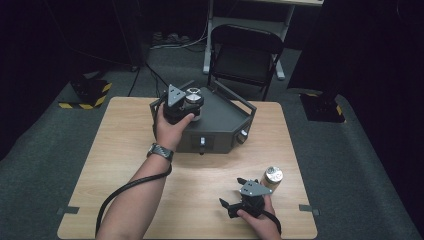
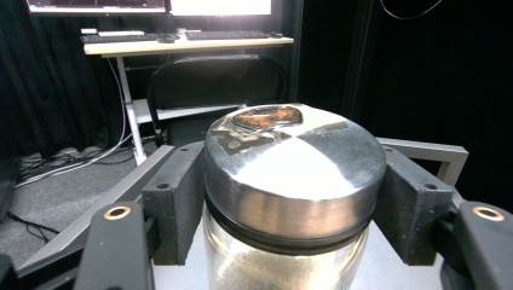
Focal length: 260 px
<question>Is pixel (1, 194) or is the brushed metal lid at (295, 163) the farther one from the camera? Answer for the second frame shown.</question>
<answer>pixel (1, 194)</answer>
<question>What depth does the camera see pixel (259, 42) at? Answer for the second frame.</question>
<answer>around 4.6 feet</answer>
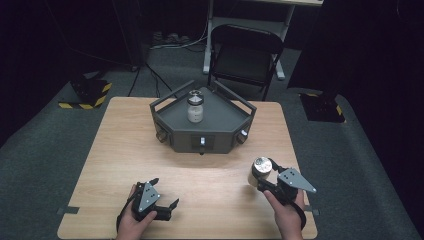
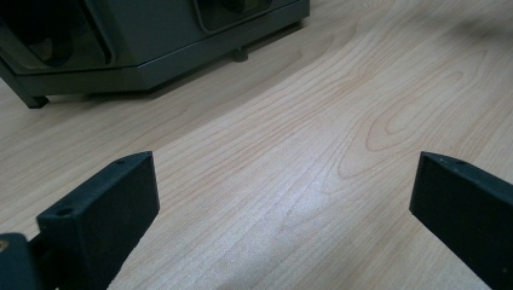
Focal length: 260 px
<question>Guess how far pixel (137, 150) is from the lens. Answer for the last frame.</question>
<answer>around 0.4 feet</answer>
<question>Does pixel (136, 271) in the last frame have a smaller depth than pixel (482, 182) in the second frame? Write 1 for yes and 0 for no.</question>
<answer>1</answer>
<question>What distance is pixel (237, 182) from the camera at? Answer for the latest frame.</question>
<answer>around 0.4 feet</answer>
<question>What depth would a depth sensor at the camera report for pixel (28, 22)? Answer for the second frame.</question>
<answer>around 4.7 feet</answer>
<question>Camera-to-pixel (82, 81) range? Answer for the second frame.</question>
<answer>around 5.3 feet</answer>
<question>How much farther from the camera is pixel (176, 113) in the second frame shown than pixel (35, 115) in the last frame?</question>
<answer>4.2 feet</answer>
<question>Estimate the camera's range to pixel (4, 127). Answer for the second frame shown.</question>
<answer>around 4.9 feet</answer>
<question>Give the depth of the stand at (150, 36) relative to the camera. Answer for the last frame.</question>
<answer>around 0.5 feet</answer>
